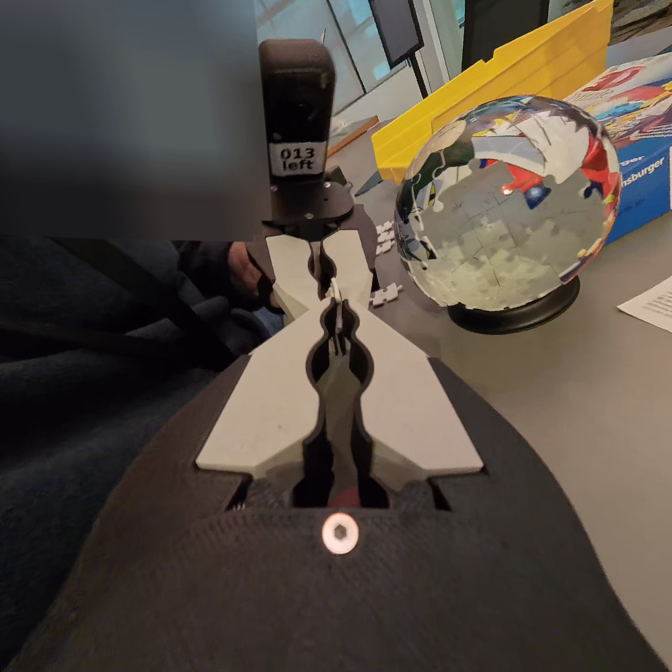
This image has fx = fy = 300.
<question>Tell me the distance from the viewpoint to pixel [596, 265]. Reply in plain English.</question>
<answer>210 mm or so.</answer>
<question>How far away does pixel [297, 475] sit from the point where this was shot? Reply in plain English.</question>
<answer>72 mm or so.</answer>
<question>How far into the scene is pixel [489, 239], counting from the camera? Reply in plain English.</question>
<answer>It's 154 mm away.</answer>
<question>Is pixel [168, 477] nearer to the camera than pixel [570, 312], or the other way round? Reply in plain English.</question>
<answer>Pixel [168, 477] is closer.</answer>
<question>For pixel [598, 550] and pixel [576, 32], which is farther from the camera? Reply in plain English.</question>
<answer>Pixel [576, 32], by depth.</answer>
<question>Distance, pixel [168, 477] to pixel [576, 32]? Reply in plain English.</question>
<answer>Best guess: 618 mm.</answer>
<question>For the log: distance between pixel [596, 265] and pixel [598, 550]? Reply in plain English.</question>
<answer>The distance is about 184 mm.</answer>
